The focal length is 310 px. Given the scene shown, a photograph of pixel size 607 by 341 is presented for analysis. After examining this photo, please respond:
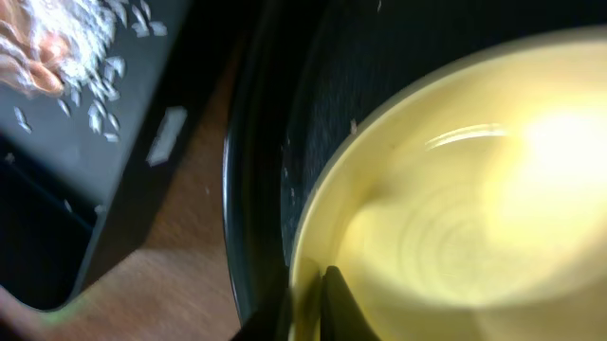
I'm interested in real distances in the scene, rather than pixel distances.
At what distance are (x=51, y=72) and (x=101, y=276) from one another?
4.05 inches

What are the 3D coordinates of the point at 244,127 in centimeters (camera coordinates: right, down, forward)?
(-2.0, -1.5, 11.0)

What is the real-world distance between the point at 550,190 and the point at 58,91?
214 millimetres

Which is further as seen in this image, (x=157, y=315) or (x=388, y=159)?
(x=157, y=315)

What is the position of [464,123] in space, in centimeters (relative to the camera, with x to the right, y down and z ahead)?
(5.2, -1.5, 9.8)

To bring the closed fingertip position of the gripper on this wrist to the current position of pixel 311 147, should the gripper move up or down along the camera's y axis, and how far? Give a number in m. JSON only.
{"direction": "up", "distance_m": 0.044}

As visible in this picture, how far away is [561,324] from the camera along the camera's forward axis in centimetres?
10.3

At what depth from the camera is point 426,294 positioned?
11.3 centimetres

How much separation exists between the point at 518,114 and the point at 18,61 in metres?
0.219

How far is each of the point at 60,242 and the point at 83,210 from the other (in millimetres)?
19

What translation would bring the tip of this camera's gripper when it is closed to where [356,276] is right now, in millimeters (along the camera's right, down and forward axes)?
(20, 4, 18)

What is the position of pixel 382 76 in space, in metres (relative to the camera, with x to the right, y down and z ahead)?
(0.029, -0.034, 0.110)

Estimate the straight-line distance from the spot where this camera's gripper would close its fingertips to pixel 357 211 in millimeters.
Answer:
32

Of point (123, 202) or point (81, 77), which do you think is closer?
point (123, 202)

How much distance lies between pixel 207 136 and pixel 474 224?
11.2 centimetres

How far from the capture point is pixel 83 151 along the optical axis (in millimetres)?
156

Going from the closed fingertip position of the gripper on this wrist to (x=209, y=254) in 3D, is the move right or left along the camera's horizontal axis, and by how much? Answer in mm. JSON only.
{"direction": "left", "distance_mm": 44}

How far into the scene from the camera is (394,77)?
0.109 meters

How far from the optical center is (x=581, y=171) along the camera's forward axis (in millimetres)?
95

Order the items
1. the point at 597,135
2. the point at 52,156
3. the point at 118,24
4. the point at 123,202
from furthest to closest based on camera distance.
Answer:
the point at 52,156, the point at 118,24, the point at 123,202, the point at 597,135

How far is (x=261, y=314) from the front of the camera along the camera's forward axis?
0.064 metres

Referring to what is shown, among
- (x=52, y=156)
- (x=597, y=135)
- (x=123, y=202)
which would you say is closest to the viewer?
(x=597, y=135)

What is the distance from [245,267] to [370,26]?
0.100 m

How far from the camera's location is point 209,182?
14.2 centimetres

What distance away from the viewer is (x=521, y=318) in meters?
0.106

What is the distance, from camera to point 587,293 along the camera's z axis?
0.331ft

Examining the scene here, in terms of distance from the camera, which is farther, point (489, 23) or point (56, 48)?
point (56, 48)
